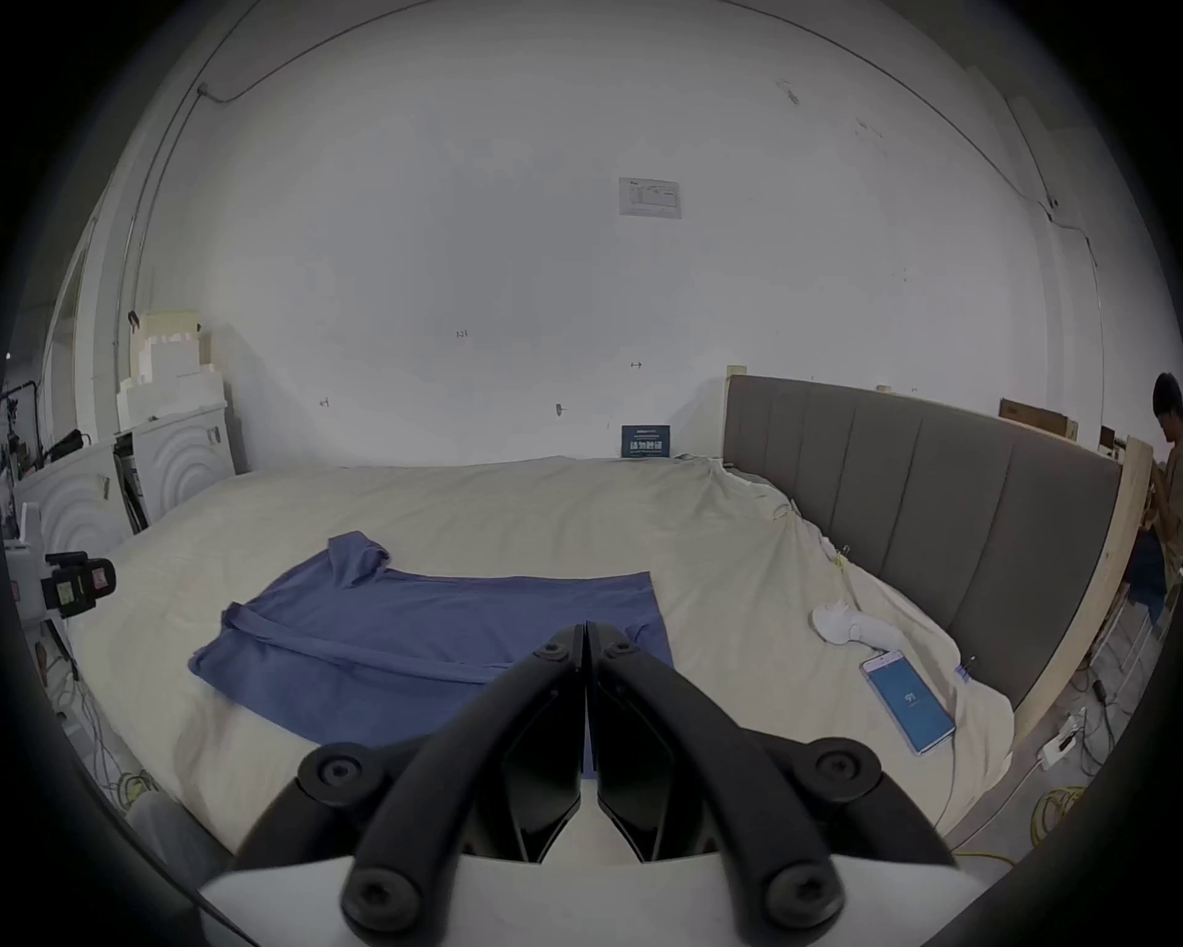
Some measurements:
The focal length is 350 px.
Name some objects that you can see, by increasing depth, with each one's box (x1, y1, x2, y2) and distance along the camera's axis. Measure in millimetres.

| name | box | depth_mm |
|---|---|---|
| blue shirt | [189, 532, 673, 746] | 348 |
| dark blue box | [620, 425, 670, 458] | 1259 |

